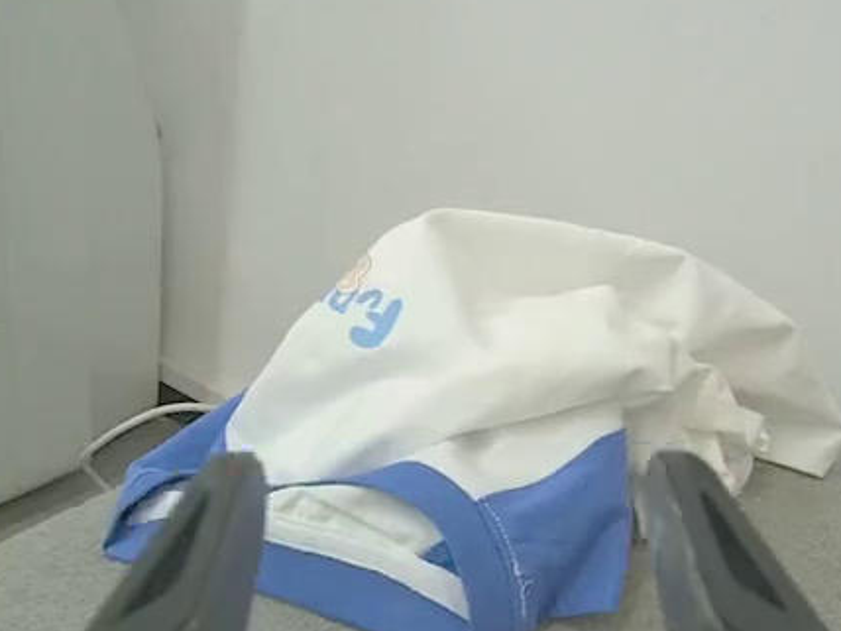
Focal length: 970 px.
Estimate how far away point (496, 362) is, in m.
0.354
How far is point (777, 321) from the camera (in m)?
0.442
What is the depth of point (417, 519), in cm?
32.6
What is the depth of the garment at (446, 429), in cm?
38.1
